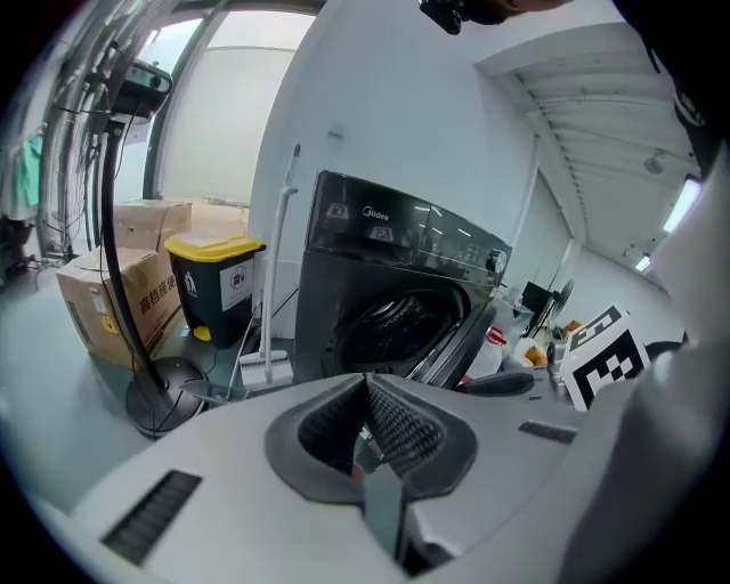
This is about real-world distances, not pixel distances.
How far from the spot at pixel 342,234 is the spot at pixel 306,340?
25.7 cm

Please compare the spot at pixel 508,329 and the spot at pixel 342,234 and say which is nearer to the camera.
the spot at pixel 342,234

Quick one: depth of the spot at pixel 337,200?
26.9 cm

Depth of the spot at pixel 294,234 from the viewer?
97.6 cm

